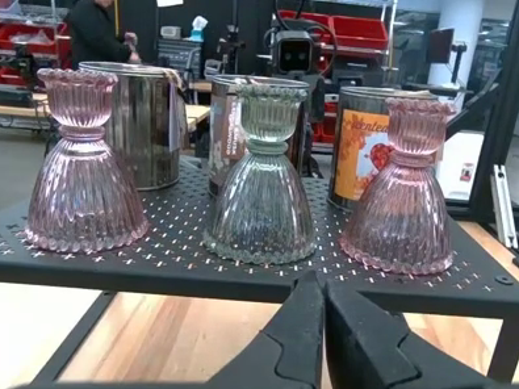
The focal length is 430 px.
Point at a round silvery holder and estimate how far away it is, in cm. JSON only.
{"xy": [260, 228], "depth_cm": 22.9}
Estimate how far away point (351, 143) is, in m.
0.32
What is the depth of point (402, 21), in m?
3.52
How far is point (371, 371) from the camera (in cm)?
6.8
